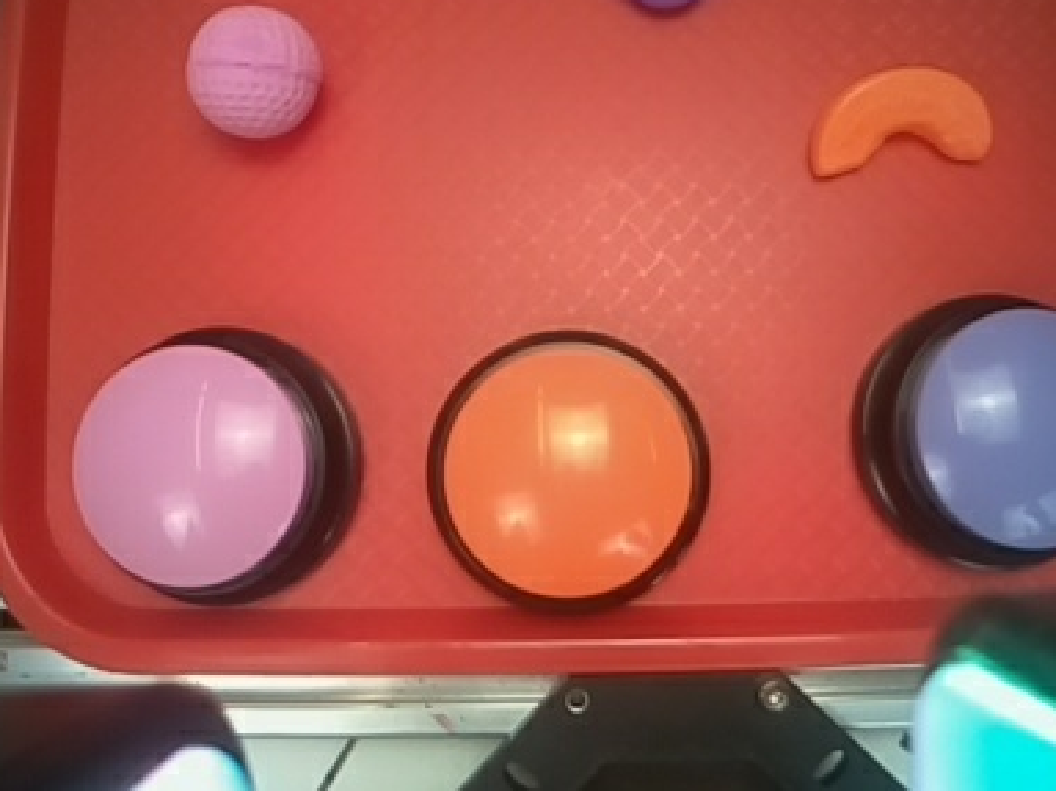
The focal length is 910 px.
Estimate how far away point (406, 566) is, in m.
0.297
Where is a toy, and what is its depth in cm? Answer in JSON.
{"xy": [897, 119], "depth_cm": 30.0}
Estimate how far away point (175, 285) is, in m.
0.304
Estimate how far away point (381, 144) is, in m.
0.308
